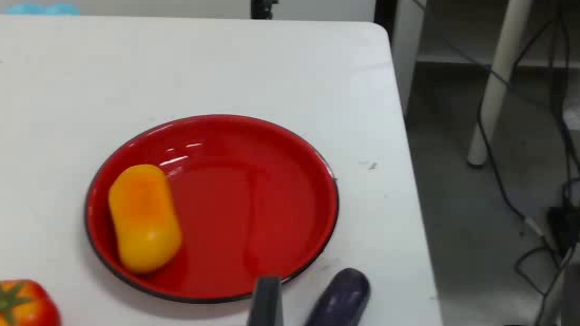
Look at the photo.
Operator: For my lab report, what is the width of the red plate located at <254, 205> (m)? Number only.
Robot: 0.234
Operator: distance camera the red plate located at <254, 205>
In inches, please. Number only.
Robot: 25.6
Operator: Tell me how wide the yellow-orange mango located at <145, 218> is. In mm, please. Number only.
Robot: 56
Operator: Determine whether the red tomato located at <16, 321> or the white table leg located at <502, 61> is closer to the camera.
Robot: red tomato
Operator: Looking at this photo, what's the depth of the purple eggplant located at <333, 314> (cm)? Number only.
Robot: 53.5
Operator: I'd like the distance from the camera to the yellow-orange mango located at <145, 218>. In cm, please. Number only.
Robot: 57.7
